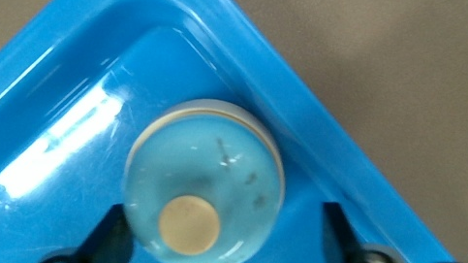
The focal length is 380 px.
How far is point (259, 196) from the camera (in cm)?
12.7
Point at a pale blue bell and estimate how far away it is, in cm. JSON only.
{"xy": [202, 194], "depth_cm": 12.1}
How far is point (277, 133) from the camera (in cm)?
14.7
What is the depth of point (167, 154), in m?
0.124
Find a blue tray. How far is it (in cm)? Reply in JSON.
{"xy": [258, 76], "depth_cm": 12.4}
